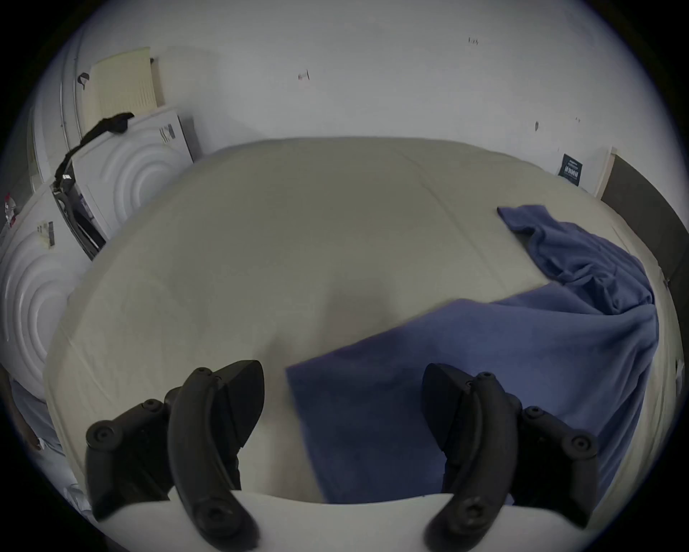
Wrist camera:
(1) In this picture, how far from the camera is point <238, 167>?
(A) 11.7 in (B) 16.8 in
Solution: B
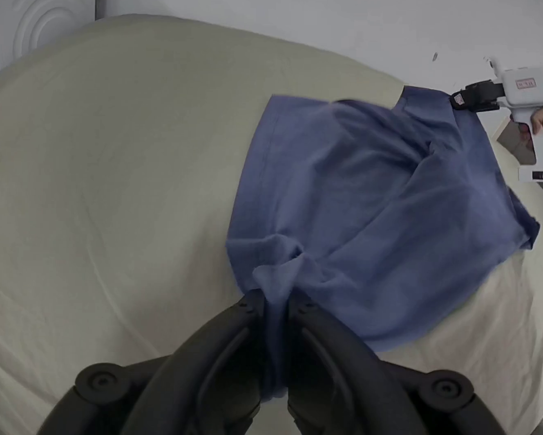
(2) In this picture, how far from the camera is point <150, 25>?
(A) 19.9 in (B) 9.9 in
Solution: A
